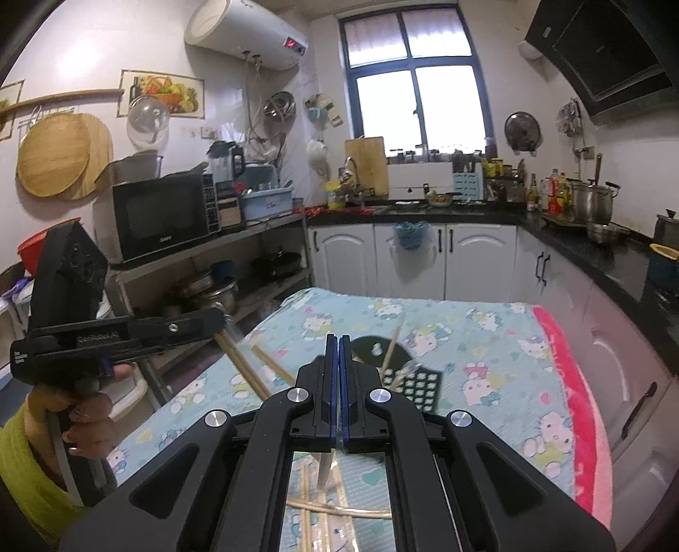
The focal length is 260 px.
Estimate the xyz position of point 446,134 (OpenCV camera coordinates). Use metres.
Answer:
(0.827, -1.086, 1.626)

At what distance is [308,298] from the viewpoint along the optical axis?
816 millimetres

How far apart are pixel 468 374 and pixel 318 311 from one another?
0.44 m

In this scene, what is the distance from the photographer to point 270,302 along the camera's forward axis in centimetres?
130.4

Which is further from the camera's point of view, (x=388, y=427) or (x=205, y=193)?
(x=205, y=193)

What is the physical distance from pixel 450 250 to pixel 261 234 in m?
1.21

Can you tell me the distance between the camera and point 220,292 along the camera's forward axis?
3.298 ft

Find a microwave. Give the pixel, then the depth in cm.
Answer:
[161, 217], 74.0 cm

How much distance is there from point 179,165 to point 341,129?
4.169 ft

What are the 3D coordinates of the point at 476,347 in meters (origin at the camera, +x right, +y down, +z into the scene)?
(0.294, 0.146, 0.480)

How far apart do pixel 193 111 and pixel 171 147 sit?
10.84 inches

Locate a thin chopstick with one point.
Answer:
[324, 524]

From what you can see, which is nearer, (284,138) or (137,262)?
(137,262)

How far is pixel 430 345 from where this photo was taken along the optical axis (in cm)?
52.0

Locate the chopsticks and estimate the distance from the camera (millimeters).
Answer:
(244, 365), 167 millimeters

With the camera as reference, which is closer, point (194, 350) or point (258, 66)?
point (194, 350)

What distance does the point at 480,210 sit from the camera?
131.1cm

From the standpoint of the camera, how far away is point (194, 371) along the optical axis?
87.1 cm

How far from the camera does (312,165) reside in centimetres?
177.8

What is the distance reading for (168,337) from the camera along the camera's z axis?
0.453 feet

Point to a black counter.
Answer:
[594,251]
